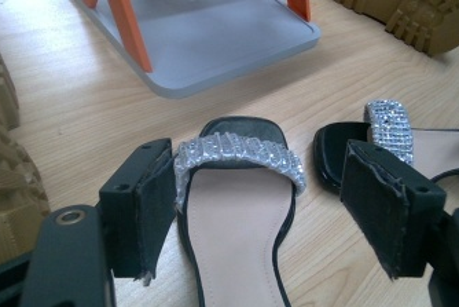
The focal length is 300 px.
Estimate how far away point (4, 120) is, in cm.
20.6
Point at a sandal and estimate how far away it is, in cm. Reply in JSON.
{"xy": [235, 198], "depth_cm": 21.5}
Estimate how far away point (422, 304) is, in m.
0.22
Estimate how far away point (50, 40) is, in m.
0.28
